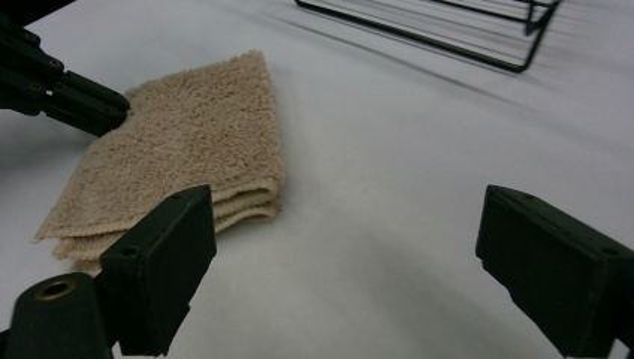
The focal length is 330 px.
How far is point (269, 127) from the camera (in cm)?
18.7
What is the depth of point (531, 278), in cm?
7.8
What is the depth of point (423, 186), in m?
0.166
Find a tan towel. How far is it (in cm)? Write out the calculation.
Position in the image: (196, 138)
Opposite edges: (61, 195), (277, 129)
Apparent span = sqrt((277 - 61)**2 + (195 - 129)**2) = 226 px
Real span ~ 12.9 cm
Depth = focal length * real span / apparent span = 330 * 12.9 / 226 = 18.8 cm
